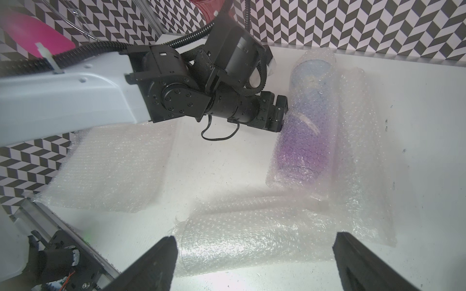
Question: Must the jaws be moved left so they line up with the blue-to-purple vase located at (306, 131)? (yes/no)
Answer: No

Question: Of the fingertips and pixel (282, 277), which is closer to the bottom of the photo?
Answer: Pixel (282, 277)

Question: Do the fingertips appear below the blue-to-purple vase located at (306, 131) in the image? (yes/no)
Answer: Yes

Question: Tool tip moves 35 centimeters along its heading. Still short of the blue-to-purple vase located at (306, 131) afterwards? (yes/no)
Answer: No

